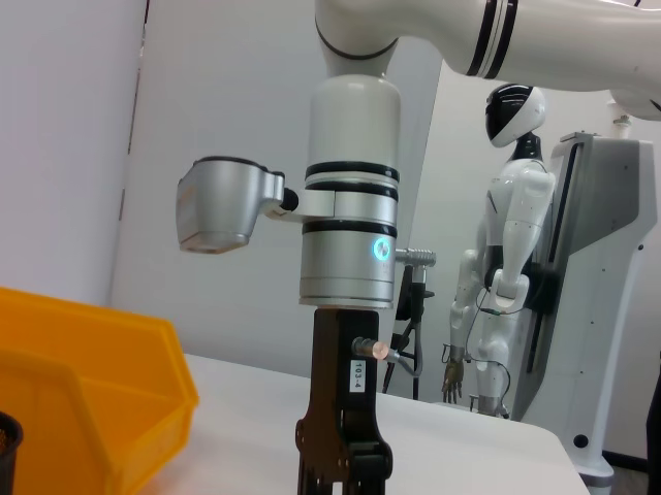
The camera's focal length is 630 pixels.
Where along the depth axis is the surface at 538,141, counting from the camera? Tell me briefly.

About 2.05 metres.

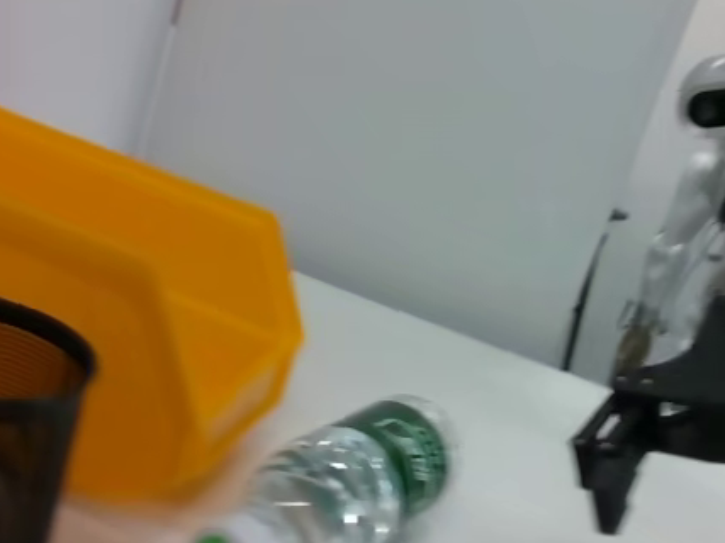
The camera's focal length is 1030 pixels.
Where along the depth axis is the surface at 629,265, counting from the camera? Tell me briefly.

About 2.75 metres.

